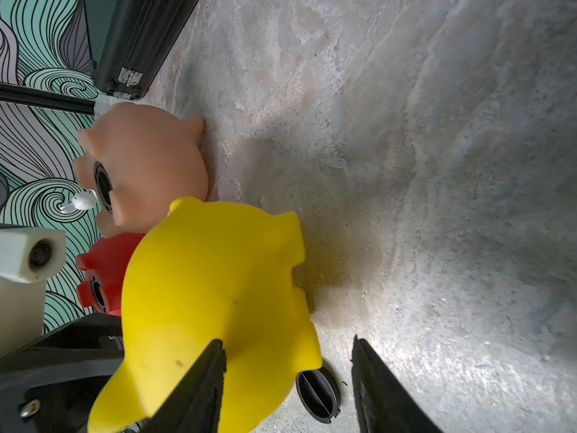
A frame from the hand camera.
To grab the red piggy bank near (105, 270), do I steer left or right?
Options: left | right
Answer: left
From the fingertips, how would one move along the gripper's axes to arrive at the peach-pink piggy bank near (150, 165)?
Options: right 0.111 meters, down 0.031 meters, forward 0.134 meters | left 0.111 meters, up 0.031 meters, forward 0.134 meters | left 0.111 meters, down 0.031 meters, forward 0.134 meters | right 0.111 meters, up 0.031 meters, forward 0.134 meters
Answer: left 0.111 meters, up 0.031 meters, forward 0.134 meters
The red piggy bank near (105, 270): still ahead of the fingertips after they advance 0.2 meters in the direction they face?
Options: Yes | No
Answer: No
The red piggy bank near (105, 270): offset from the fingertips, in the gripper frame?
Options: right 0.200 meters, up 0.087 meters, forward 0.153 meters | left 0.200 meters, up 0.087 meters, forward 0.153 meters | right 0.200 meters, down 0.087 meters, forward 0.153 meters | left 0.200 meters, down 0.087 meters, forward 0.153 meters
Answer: left 0.200 meters, down 0.087 meters, forward 0.153 meters
